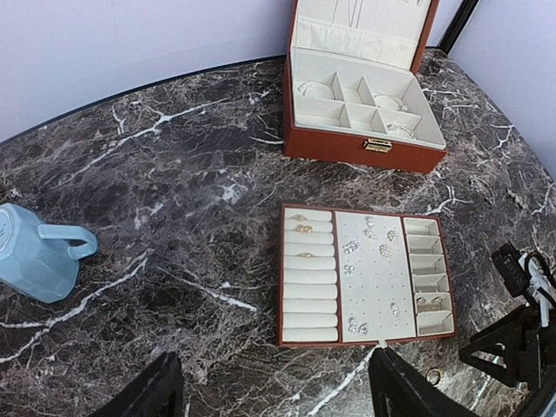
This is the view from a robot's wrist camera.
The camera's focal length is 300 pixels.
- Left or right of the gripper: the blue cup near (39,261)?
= left
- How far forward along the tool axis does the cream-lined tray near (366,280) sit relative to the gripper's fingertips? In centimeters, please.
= 18.5
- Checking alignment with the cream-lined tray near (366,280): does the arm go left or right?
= right
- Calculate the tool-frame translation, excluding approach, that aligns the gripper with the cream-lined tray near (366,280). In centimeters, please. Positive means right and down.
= (9.9, 10.5)
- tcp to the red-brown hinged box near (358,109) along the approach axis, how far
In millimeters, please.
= 383
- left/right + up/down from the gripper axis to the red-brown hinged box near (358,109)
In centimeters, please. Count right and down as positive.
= (12.7, -5.5)
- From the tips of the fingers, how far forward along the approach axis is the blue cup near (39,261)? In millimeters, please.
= 115
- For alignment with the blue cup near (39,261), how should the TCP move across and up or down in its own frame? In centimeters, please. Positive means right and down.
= (-21.9, 4.5)
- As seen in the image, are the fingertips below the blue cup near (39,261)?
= yes
